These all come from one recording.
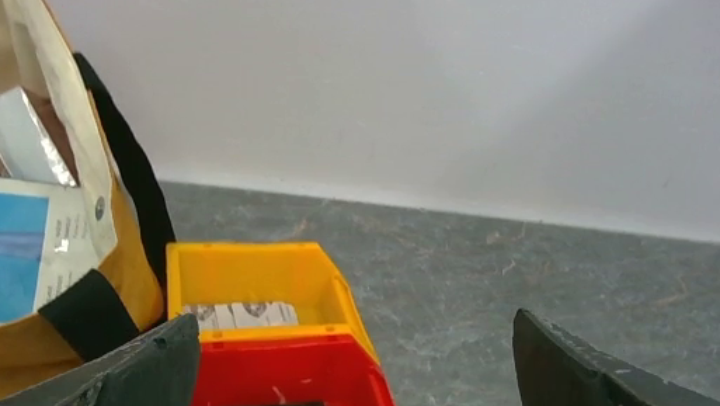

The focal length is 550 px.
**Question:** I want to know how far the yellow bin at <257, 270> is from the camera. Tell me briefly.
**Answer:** Looks like 52.1 cm.

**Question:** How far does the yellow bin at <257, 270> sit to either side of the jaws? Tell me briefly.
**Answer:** About 9.6 cm to the left.

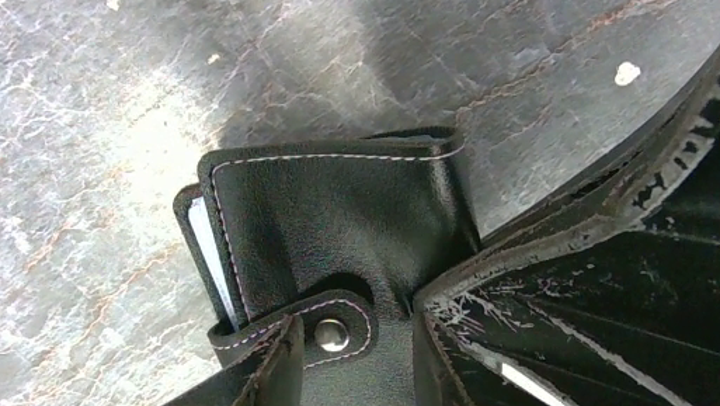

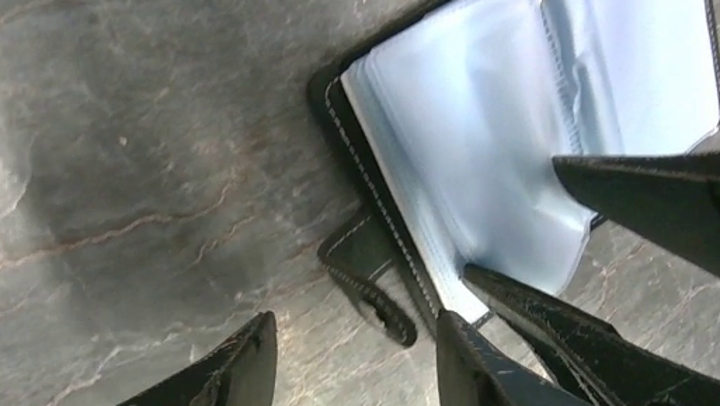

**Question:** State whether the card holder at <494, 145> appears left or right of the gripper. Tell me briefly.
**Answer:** Pretty sure it's right.

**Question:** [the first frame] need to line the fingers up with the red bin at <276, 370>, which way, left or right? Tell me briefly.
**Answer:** Left.

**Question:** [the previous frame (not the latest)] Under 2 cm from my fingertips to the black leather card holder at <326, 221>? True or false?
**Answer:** false

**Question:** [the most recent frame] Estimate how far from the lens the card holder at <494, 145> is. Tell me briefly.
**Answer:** Roughly 16.8 cm from the viewpoint.

